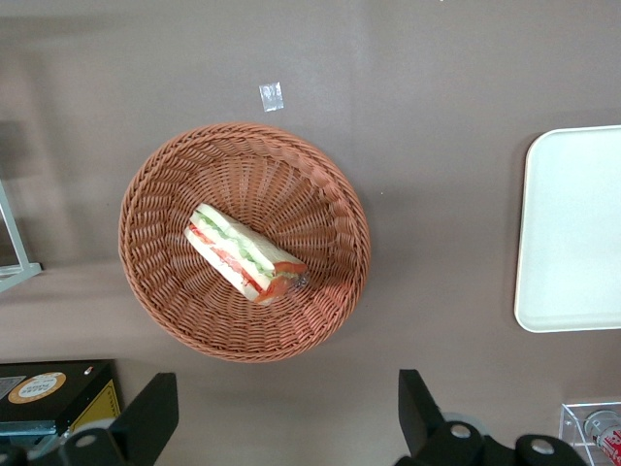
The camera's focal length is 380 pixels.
(1) If this photo were printed as a transparency, would the round reddish-brown wicker basket at [166, 292] appear on the right or left when viewed face-down?
Solution: right
(2) Which side of centre, right or left, is the only one the part of the round reddish-brown wicker basket at [166, 292] is absent from?
Solution: right
